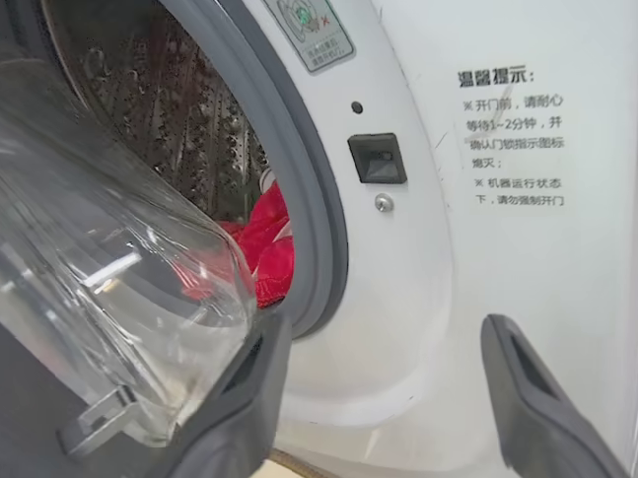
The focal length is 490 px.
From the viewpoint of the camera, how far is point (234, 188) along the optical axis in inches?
20.08

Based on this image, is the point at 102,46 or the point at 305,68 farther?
the point at 102,46

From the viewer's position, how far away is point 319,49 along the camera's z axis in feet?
0.598

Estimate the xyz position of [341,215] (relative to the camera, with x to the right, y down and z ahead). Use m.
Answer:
(0.011, -0.012, 0.243)

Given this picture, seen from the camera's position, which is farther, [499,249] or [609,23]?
[499,249]

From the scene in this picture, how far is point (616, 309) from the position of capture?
0.161 m

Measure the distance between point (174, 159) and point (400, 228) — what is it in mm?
385

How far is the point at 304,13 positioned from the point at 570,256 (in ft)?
0.417

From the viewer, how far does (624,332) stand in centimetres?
16.8

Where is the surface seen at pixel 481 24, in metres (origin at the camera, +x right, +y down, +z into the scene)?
(0.043, -0.057, 0.125)

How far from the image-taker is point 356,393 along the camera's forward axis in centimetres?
35.3

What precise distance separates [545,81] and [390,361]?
214 millimetres

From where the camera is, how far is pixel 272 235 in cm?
43.3

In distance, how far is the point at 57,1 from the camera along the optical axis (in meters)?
0.398

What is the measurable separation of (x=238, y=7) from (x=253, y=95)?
34 millimetres

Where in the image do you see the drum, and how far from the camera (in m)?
(153, 93), 0.544 m

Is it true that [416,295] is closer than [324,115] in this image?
No

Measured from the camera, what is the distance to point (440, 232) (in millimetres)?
206
